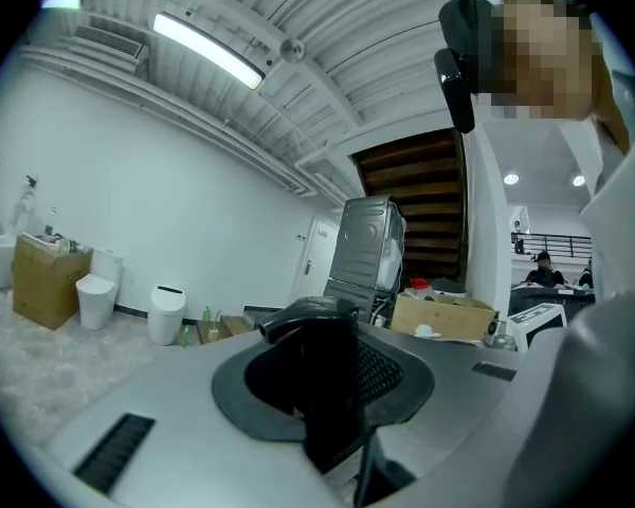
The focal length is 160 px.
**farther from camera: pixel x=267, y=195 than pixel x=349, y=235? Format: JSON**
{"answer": true}

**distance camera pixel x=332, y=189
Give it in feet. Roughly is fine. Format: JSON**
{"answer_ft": 9}

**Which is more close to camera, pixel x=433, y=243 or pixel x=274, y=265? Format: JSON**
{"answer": "pixel x=433, y=243"}

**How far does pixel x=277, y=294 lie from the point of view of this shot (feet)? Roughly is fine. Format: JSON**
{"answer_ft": 9}

